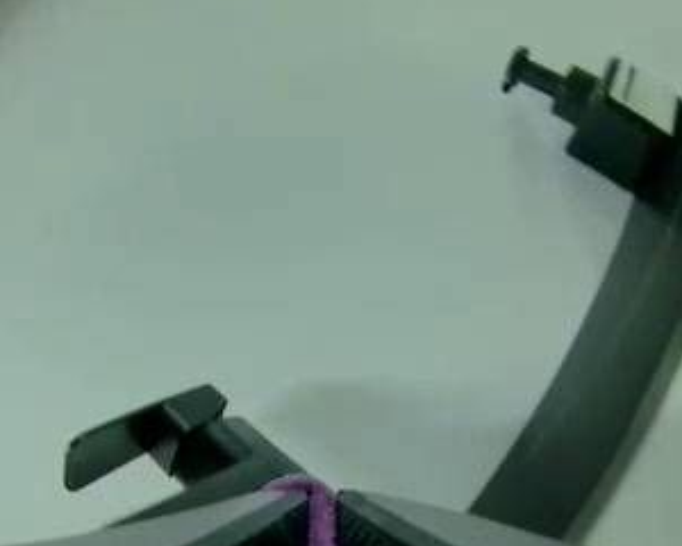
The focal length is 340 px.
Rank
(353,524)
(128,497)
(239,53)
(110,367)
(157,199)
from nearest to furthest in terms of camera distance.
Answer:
1. (353,524)
2. (128,497)
3. (110,367)
4. (157,199)
5. (239,53)

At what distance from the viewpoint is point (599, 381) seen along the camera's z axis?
152mm

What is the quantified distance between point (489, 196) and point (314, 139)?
0.505 feet

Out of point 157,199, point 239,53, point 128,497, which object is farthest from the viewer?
point 239,53

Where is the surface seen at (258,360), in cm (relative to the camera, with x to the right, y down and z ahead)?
(-6.1, 6.3, 23.9)

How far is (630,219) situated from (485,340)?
159 mm

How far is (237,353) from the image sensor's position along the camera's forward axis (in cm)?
24.3

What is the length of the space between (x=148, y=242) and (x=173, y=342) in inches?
3.89

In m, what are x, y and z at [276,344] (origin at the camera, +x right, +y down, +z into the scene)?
(-0.047, 0.052, 0.242)

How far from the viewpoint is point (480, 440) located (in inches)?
7.93

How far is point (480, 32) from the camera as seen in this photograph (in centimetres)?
32.4

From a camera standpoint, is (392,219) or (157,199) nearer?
(392,219)

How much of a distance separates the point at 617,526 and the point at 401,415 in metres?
0.173

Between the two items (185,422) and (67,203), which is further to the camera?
(67,203)

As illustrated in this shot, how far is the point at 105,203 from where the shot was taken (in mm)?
309

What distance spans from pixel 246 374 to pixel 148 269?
133 mm

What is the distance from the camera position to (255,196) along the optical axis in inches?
11.21

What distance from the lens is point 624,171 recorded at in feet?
0.775

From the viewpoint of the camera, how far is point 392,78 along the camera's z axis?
31.1 centimetres

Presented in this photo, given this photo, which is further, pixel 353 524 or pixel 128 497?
pixel 128 497

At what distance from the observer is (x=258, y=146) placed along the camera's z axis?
0.302m

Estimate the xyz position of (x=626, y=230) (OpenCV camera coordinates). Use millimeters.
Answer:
(221, -39, 226)

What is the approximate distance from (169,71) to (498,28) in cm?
37.3
